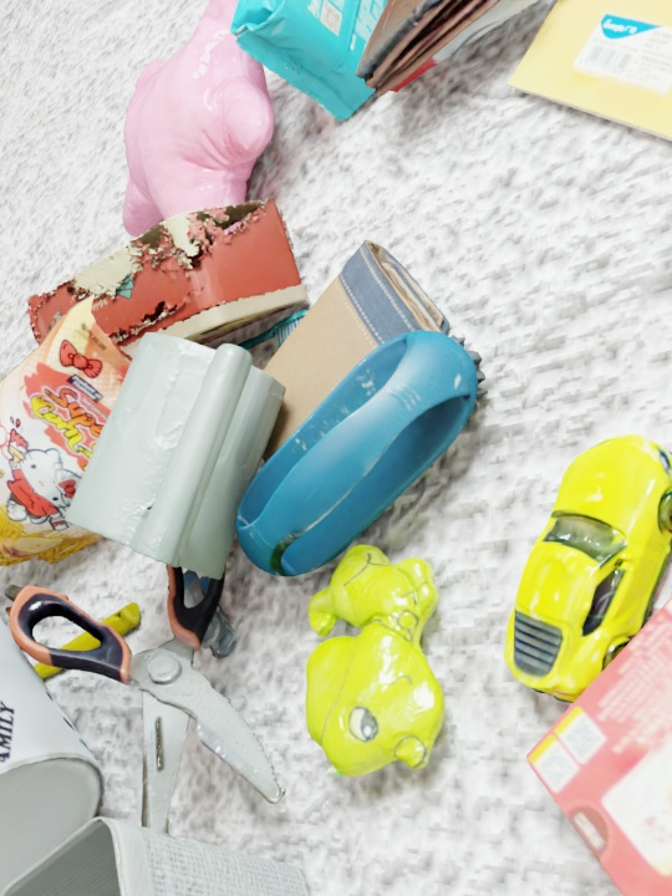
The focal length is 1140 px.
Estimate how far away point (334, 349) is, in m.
0.566
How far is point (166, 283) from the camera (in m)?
0.634
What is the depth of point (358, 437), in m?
0.487
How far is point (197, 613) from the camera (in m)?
0.600
